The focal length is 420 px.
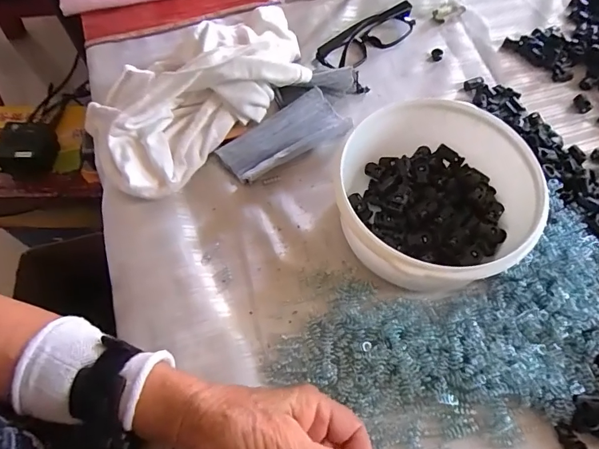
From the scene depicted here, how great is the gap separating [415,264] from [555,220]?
0.16m

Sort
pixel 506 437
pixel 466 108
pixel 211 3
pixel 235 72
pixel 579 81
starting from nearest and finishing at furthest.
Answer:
pixel 506 437, pixel 466 108, pixel 235 72, pixel 579 81, pixel 211 3

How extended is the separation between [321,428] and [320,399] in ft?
0.06

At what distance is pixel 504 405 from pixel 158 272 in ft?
0.96

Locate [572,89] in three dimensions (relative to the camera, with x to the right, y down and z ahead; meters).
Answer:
(0.299, -0.148, 0.463)

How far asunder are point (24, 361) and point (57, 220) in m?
0.58

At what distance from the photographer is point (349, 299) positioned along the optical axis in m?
0.35

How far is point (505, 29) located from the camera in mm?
506

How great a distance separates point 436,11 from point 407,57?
8.6 cm

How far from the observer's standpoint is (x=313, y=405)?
0.28 m

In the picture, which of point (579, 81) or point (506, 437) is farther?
point (579, 81)

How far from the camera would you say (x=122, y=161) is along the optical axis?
38.8 cm

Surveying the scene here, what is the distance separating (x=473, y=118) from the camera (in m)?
0.37

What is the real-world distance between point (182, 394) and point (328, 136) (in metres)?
0.27

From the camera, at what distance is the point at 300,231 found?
39.0 cm

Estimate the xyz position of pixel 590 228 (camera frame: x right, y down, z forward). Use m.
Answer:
(0.250, 0.003, 0.365)

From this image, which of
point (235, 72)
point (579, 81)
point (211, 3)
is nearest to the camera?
point (235, 72)

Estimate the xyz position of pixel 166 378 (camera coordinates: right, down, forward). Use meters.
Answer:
(-0.087, 0.101, 0.278)

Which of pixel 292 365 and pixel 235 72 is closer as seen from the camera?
pixel 292 365

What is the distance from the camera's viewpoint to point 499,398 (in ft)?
1.02

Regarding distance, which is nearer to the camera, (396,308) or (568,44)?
(396,308)

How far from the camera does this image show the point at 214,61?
0.40 m

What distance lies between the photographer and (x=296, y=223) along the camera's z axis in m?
0.39
